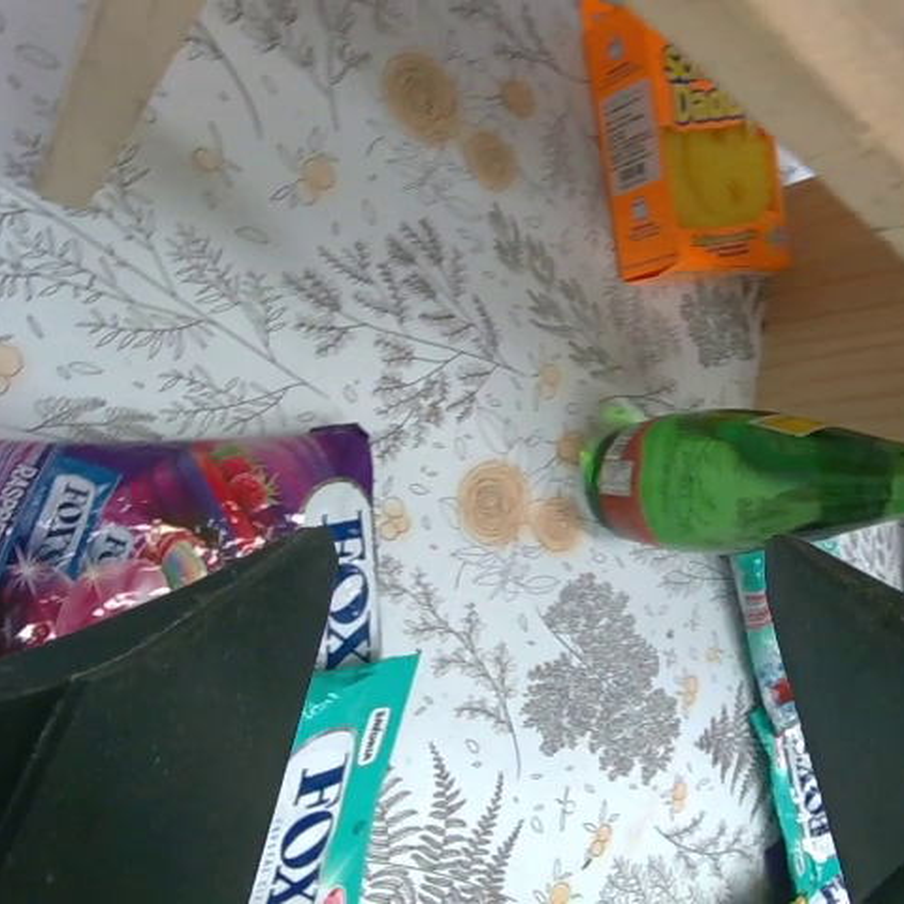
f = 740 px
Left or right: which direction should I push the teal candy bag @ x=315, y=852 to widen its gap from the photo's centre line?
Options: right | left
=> left
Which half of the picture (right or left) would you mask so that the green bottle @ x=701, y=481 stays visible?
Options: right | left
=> left
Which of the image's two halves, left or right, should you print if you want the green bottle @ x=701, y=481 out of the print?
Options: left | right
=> left
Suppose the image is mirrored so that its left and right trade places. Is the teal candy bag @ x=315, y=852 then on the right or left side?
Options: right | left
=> right
